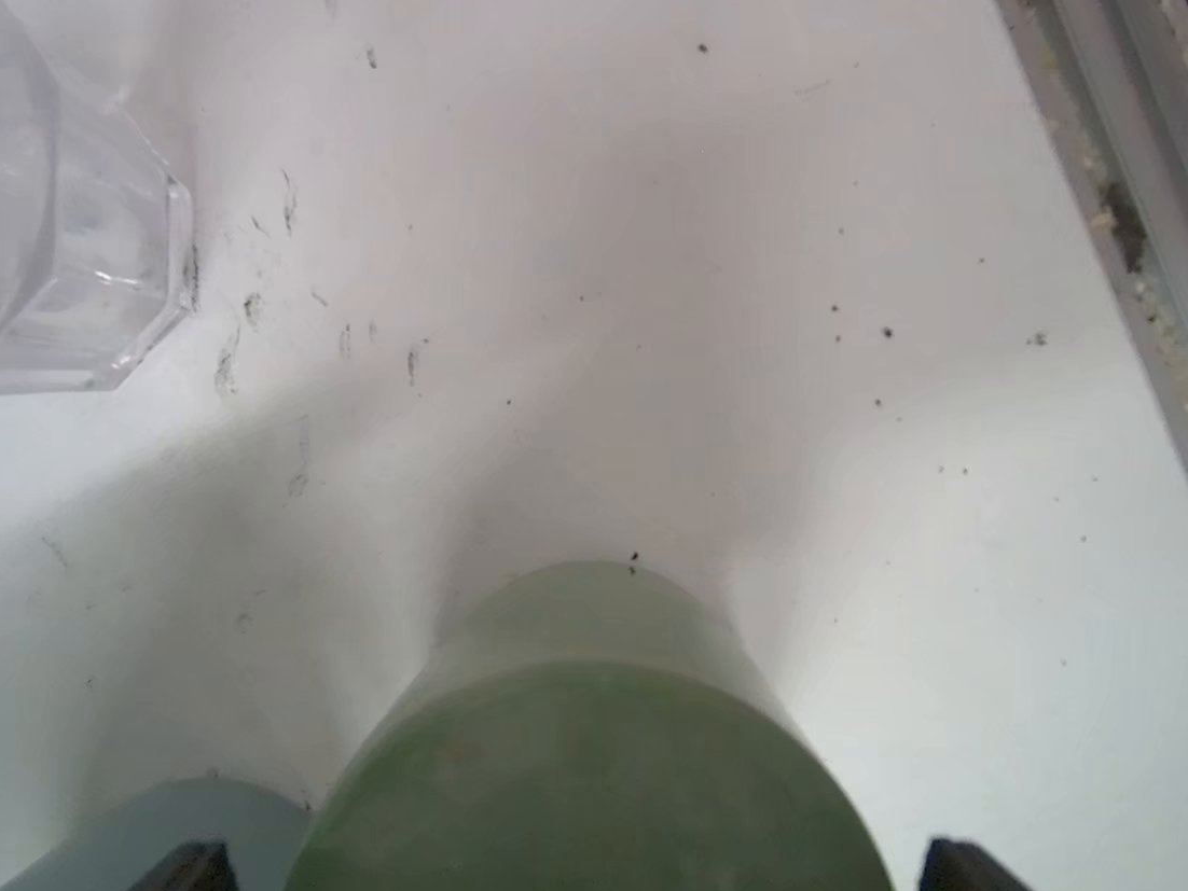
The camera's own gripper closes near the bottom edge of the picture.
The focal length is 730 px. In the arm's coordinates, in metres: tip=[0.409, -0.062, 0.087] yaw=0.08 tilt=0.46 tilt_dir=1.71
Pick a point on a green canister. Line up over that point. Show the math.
Green canister: pixel (609, 711)
Where the gripper would land: (574, 881)
Offset right in the picture ≈ 0.004 m
Offset up in the picture ≈ 0.024 m
Picture right, in the arm's axes = (cos(yaw), sin(yaw)) = (cos(0.08), sin(0.08)) = (0.997, 0.080)
Picture up, in the arm's axes = (-sin(yaw), cos(yaw)) = (-0.080, 0.997)
Move = offset right * picture right + offset up * picture up = 0.004 * (0.997, 0.080) + 0.024 * (-0.080, 0.997) = (0.002, 0.024) m
Target = tip + move = (0.409, -0.062) + (0.002, 0.024) = (0.411, -0.038) m
Distance to move = sqrt(0.002^2 + 0.024^2) = 0.024 m
Lined up before moving (within 0.02 m)? 0.024 >= 0.02, so no
